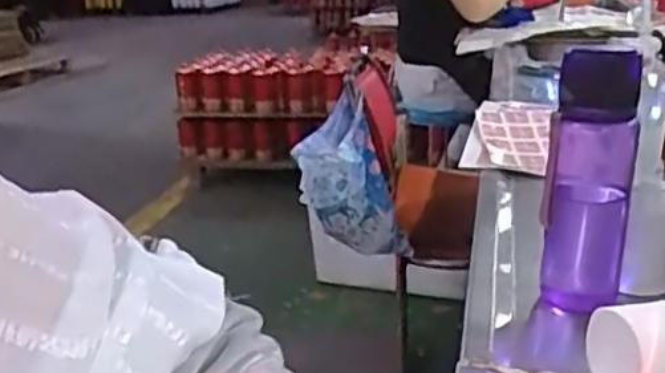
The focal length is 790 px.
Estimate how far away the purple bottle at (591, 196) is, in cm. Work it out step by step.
Edge pixels: (607, 48), (574, 313)
Physical span ≈ 23.2 cm
Span in pixels = √((607 − 574)² + (313 − 48)²) = 267 px
Depth = focal length × physical span / span in pixels = 790 × 23.2 / 267 = 68.6 cm
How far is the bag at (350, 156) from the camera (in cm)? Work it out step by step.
Edge pixels: (348, 77), (404, 254)
Physical span ≈ 34.6 cm
Span in pixels = √((404 − 348)² + (254 − 77)²) = 186 px
Depth = focal length × physical span / span in pixels = 790 × 34.6 / 186 = 147.0 cm
